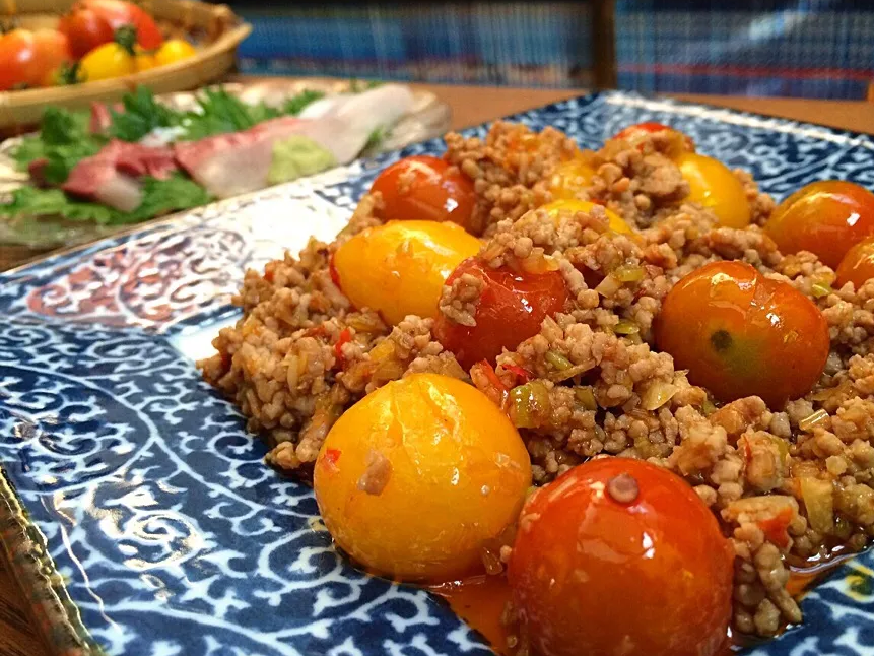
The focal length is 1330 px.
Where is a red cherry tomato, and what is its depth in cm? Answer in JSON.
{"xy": [744, 334], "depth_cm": 19.7}
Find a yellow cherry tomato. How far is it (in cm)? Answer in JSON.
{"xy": [420, 477], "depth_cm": 18.4}
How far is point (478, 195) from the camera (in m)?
0.244
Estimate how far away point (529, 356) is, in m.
0.198
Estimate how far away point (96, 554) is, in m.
0.186
